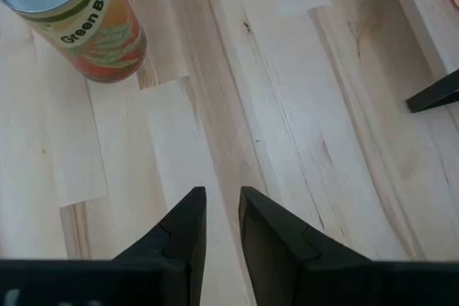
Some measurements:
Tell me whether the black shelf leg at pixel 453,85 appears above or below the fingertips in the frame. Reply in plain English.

The black shelf leg at pixel 453,85 appears above the fingertips in the frame.

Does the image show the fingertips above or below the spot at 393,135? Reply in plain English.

In the image, the fingertips are below the spot at 393,135.

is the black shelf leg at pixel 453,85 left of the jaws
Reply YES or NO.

NO

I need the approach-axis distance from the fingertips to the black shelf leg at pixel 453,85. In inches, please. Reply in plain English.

Moving straight along its axis, the tool tip reaches the level of the black shelf leg at pixel 453,85 after 3.6 inches.

